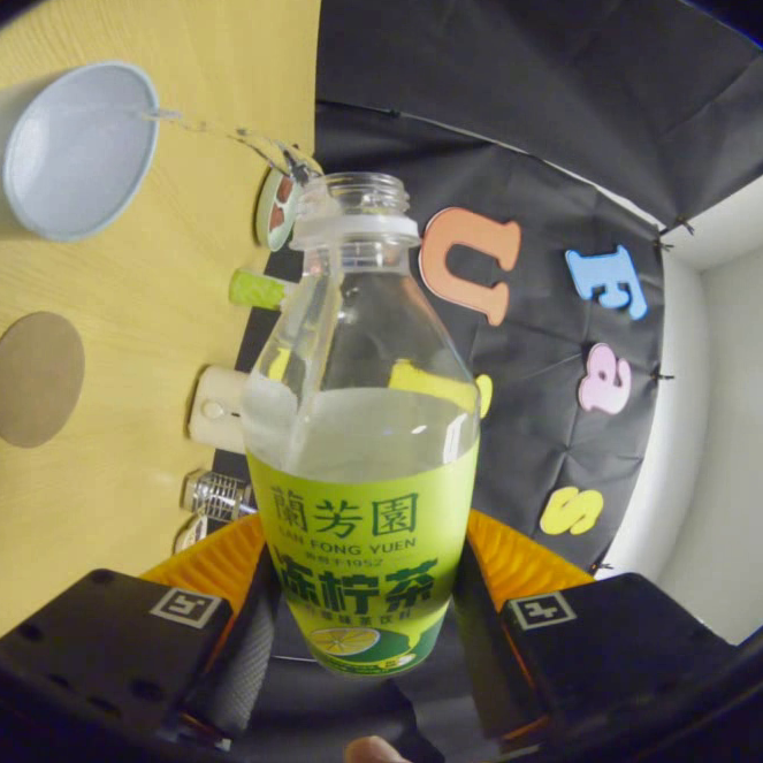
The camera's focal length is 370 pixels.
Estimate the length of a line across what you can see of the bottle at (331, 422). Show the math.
True span: about 5.8 cm
Edge pixels: (241, 416), (478, 432)
Apparent span = sqrt((478 - 241)^2 + (432 - 416)^2) = 238 px
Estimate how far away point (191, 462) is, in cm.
66.3
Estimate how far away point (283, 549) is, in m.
0.086
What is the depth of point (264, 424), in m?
0.083
